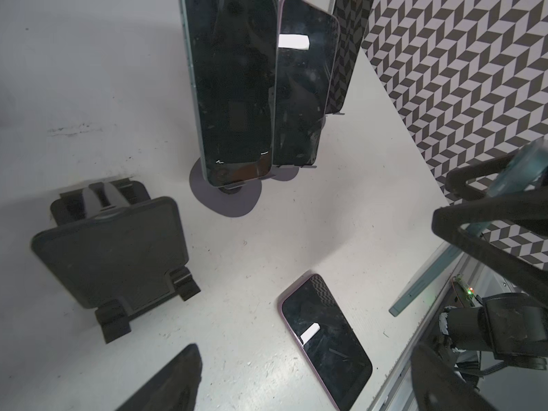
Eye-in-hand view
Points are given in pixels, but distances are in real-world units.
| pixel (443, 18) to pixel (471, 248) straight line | 60.9 cm. |
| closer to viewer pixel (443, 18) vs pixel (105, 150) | Pixel (105, 150). |
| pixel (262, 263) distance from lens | 27.8 cm. |
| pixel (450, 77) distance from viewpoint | 50.8 cm. |
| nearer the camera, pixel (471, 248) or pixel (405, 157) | Pixel (471, 248). |
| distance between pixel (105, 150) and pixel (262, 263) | 19.4 cm. |
